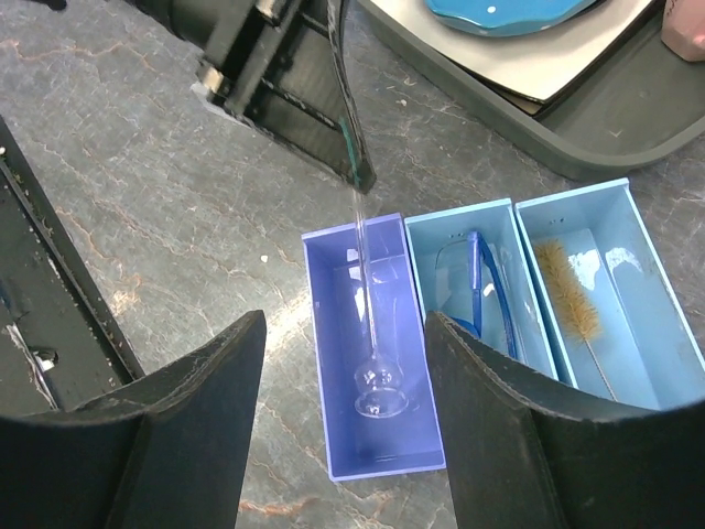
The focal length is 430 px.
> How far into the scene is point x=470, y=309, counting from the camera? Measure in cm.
34.5
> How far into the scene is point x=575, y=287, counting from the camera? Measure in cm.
30.8
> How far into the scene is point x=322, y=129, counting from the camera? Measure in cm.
23.5
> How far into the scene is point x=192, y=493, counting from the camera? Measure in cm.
8.0
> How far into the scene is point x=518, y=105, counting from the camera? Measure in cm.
36.2
